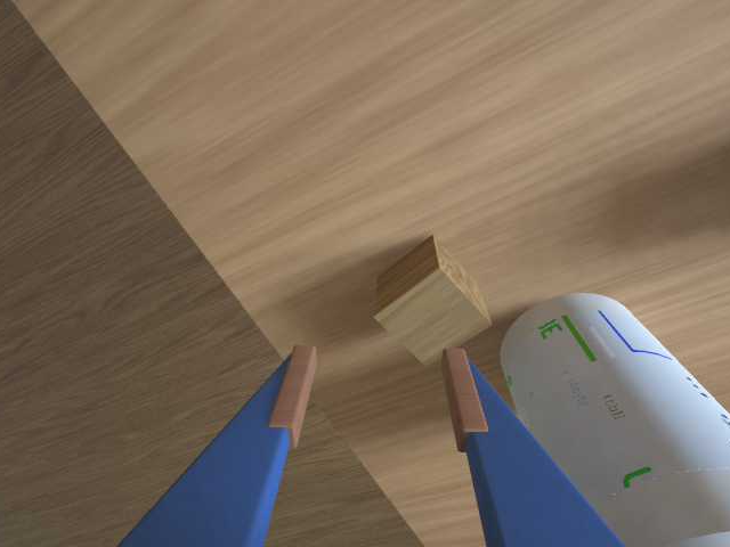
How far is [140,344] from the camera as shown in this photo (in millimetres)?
1379

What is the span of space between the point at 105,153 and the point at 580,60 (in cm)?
124.3

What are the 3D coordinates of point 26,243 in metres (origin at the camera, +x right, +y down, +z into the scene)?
(-1.033, -0.093, 1.225)

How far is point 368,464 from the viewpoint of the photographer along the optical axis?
245 millimetres

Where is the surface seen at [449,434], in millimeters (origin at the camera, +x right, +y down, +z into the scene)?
(51, 96, 227)

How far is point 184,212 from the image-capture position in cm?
17.5

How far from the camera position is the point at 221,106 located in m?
0.153

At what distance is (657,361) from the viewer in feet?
0.442

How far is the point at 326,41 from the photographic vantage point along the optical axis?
0.458 ft

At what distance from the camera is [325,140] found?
0.511 feet

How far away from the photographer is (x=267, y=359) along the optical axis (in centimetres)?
136.6

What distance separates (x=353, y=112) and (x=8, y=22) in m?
1.271

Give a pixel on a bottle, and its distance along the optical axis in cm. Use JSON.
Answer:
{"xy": [648, 435], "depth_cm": 11.0}

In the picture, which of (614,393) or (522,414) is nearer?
(614,393)

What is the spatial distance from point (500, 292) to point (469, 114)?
0.268 feet

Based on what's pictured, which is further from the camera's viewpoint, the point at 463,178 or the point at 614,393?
the point at 463,178

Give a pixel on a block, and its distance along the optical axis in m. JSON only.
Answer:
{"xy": [429, 302], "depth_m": 0.148}

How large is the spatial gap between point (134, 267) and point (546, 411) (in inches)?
53.05
